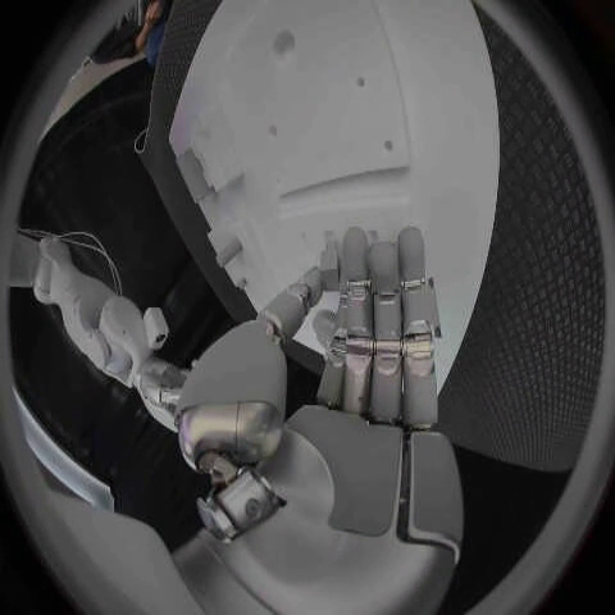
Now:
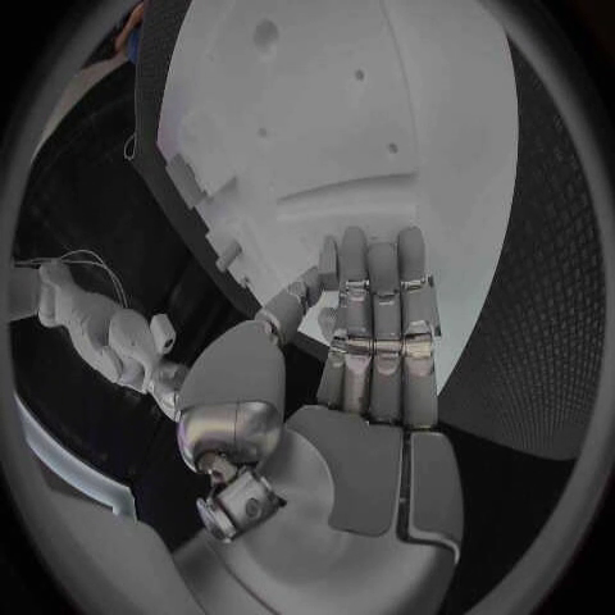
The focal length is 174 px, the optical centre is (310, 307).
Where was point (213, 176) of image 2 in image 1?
[221, 171]
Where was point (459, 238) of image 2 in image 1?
[451, 233]
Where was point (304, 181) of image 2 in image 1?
[307, 177]
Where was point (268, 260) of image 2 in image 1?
[267, 260]
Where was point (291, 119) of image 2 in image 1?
[299, 119]
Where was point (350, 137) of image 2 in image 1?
[351, 136]
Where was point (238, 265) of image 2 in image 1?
[237, 264]
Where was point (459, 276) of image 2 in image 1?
[452, 272]
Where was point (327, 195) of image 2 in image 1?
[327, 192]
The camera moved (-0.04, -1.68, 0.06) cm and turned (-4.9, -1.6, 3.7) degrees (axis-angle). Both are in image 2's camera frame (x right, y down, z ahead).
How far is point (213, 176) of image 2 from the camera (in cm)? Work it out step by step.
Same point in image 1: (221, 171)
Lens distortion: too large to triangulate
Depth by eye ~ 13.7 cm
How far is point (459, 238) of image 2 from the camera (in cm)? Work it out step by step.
Same point in image 1: (451, 233)
Lens distortion: too large to triangulate
Depth by eye ~ 7.5 cm
